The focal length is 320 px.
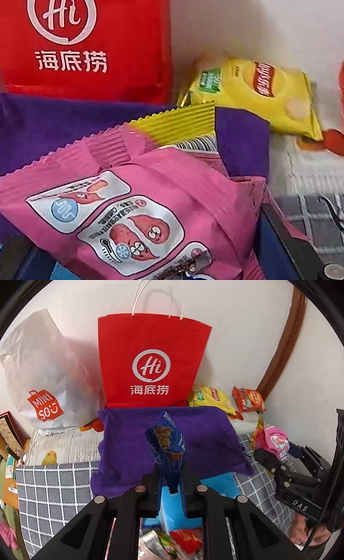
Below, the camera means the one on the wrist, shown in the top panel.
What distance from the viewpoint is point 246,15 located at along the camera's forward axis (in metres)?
0.421

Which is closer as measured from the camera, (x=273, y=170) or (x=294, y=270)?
(x=294, y=270)

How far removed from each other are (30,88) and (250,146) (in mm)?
292

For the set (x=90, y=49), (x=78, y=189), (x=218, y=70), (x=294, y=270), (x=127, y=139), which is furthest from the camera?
(x=218, y=70)

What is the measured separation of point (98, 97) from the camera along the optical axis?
0.391 metres

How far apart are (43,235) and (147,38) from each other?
0.278m

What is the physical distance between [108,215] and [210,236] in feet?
0.103

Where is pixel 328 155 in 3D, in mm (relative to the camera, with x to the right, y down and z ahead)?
(202, 21, 376)

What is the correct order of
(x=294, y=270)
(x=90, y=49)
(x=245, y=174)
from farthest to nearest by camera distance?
(x=90, y=49) > (x=245, y=174) > (x=294, y=270)

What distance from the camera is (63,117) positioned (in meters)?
0.397

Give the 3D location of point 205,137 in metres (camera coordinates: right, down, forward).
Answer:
(0.015, -0.001, 0.139)

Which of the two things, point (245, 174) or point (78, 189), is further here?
point (245, 174)

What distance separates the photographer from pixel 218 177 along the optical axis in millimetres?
103

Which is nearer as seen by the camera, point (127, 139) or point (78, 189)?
point (78, 189)

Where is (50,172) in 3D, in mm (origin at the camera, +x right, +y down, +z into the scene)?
(-40, 11, 101)

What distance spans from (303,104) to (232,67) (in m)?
0.107

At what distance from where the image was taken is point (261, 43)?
44.7 centimetres

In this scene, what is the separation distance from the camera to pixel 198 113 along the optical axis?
146 mm

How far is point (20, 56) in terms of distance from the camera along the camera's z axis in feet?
1.192

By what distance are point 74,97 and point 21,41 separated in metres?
0.101

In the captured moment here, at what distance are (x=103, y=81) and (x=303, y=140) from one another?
266 mm

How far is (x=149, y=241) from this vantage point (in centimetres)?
9.1

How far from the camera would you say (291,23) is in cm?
42.1
